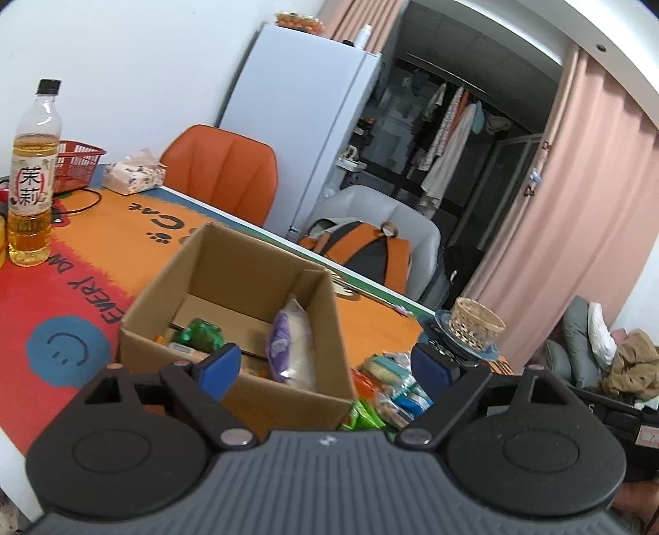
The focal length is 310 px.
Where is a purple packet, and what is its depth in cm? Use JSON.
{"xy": [288, 350], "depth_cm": 27.5}
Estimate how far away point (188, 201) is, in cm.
66.5
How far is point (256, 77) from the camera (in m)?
1.080
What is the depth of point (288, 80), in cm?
107.5
